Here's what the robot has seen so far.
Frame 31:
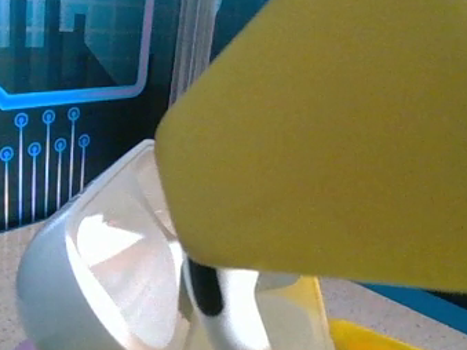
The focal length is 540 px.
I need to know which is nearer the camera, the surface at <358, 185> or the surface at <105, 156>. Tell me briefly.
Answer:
The surface at <358, 185>, by the look of it.
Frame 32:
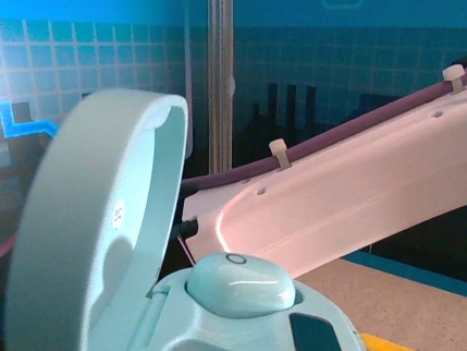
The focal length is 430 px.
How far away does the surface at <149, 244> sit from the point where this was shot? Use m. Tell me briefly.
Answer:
It's about 0.089 m away.
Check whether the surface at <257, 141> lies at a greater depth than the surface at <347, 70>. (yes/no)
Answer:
Yes.
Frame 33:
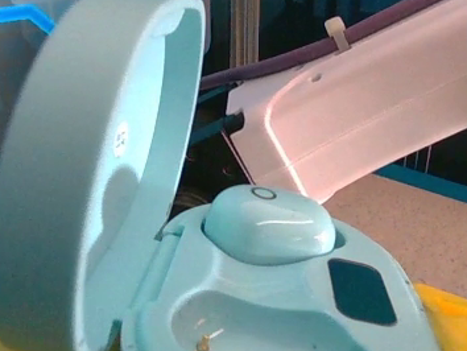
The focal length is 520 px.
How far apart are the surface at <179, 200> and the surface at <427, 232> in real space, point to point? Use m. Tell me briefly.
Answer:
That's roughly 0.512 m.
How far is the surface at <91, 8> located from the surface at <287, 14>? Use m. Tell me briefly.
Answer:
Estimated: 0.841 m.
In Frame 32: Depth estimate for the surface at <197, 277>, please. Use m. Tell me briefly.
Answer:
Close to 0.085 m.
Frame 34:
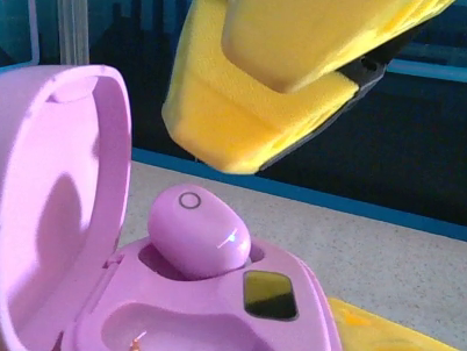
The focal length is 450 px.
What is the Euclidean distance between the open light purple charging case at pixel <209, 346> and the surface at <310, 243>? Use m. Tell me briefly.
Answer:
Best guess: 0.540 m.
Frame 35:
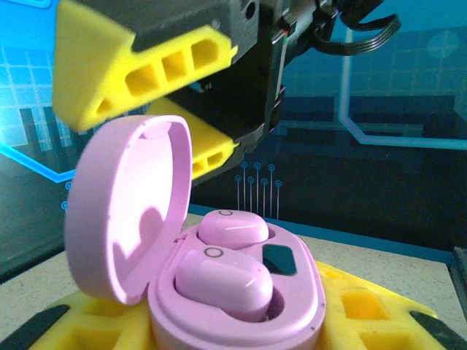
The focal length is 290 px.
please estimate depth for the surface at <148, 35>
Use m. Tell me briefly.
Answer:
Around 0.081 m.
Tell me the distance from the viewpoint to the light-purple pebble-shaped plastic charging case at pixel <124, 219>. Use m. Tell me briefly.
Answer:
Around 0.066 m.
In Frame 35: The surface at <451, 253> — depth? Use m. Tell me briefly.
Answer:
Roughly 0.553 m.
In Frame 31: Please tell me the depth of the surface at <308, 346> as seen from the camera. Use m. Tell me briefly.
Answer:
Its depth is about 0.064 m.
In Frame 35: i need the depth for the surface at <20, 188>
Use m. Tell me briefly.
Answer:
0.535 m.
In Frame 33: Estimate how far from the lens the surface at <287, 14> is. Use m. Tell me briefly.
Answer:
Depth: 0.861 m.
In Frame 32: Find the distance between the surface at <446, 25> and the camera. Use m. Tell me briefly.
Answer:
0.655 m.
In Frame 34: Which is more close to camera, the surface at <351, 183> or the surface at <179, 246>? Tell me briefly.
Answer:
Should be the surface at <179, 246>.
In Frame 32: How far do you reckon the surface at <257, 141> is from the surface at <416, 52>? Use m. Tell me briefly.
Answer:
Around 0.356 m, point to point.
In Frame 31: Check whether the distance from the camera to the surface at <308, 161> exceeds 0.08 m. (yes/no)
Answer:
No.
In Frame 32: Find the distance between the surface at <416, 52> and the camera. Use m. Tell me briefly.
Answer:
Close to 0.689 m.
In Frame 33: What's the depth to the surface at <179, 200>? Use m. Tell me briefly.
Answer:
0.213 m from the camera.
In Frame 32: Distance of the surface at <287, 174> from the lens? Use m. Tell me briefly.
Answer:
The depth is 0.213 m.
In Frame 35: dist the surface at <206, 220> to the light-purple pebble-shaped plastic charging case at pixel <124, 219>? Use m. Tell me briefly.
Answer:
Estimated: 0.024 m.
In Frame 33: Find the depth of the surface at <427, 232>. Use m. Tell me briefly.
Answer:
About 0.645 m from the camera.
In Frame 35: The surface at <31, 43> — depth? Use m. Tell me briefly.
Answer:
Looks like 0.525 m.
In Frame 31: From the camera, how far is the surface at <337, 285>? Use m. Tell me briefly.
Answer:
It's 0.623 m away.
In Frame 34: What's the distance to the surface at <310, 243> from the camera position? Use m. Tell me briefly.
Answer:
The depth is 0.593 m.
